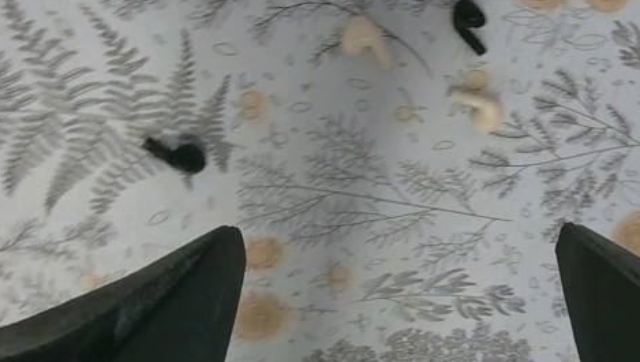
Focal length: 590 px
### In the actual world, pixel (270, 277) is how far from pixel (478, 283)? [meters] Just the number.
0.123

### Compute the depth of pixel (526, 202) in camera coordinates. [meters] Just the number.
0.334

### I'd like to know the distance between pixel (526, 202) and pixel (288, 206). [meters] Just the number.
0.137

